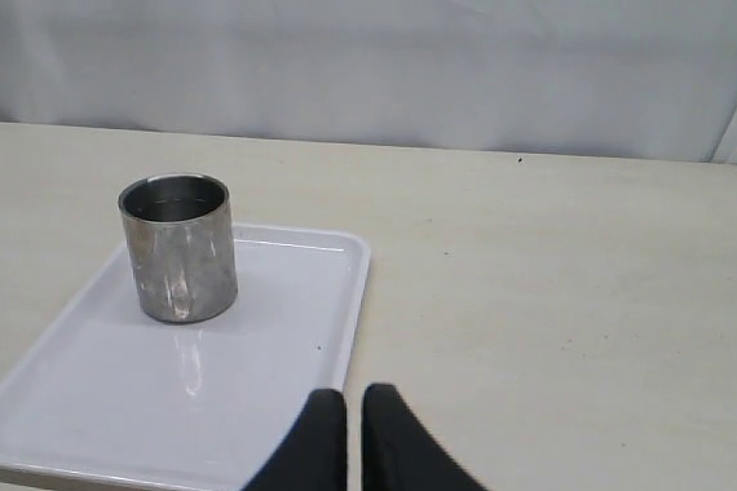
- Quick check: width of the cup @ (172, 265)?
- 6.7cm
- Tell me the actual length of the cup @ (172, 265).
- 10.5cm
